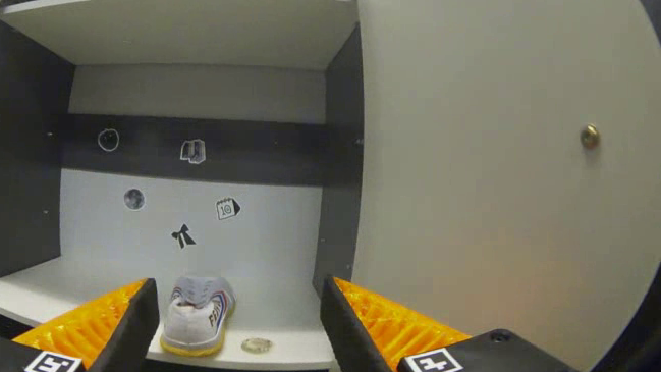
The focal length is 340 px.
Please compute the straight-line distance between the surface at (205, 335) and the small round disc near (256, 347). Round it. Around 0.08 m.
Does the surface at (118, 363) sit beyond the 0.04 m mark from the camera? Answer yes or no. Yes
The surface at (256, 129) and the surface at (118, 363): distance? Round it. Just about 0.51 m.
What's the distance from my viewpoint to the surface at (319, 99)? Round it. Roughly 0.58 m.
Tell me if the small round disc near (256, 347) is beyond 0.47 m from the camera. Answer yes or no. No
How far away from the viewer does the surface at (256, 129) sit? Round it. I'd estimate 0.55 m.
Please report the distance between the lens and the surface at (205, 335). Round it. Close to 0.29 m.
Where along the depth axis is the surface at (295, 273), counting from the camera? Round it. That's 0.58 m.
